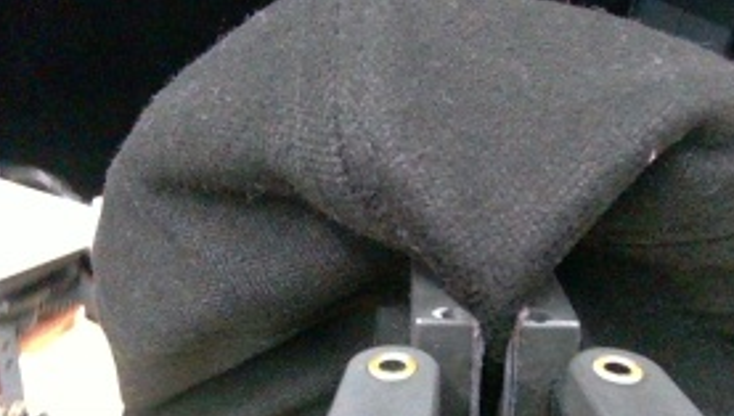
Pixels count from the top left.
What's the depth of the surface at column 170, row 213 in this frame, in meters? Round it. Approximately 0.12 meters.
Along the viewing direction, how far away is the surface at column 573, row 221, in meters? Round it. Roughly 0.08 meters from the viewpoint.
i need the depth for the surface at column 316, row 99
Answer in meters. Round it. I'd estimate 0.10 meters.
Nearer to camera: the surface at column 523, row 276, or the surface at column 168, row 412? Should be the surface at column 523, row 276.
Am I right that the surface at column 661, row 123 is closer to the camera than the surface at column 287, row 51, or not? Yes.
